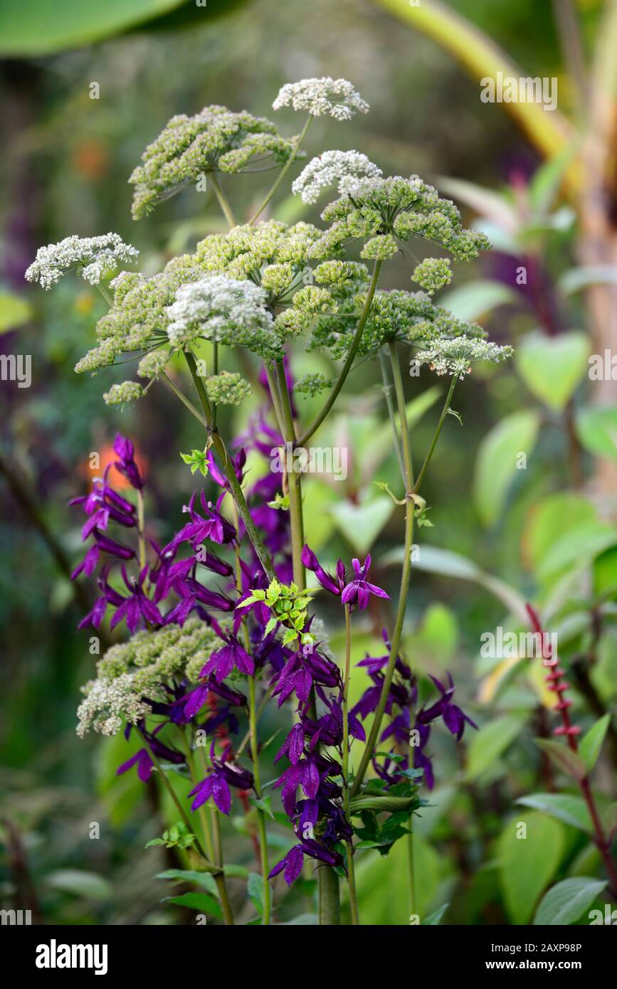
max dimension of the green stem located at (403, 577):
245 mm
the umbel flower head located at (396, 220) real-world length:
87 mm
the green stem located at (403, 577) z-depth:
730 mm
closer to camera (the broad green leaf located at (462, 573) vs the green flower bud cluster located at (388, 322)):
the green flower bud cluster
